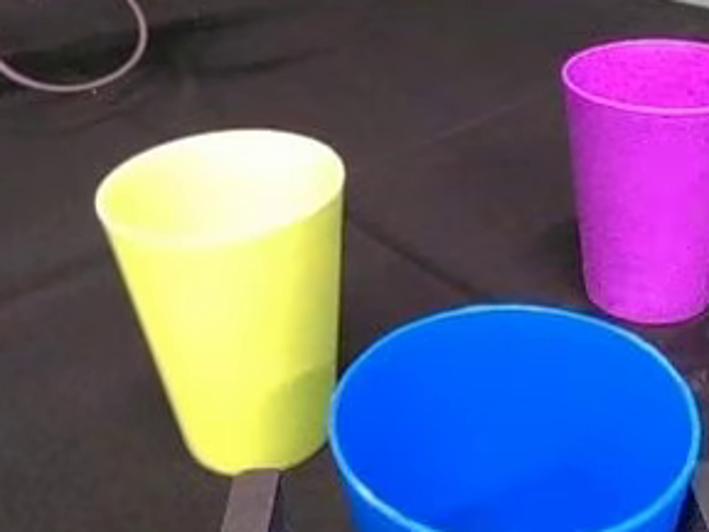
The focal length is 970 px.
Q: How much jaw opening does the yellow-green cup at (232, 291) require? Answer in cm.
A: 5.3 cm.
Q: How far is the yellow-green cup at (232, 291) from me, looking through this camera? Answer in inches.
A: 9.0 in.
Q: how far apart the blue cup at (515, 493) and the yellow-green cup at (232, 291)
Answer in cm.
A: 8.0 cm.
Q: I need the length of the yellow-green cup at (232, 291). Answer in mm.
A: 95 mm.
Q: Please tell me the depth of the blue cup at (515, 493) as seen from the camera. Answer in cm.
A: 21.5 cm.
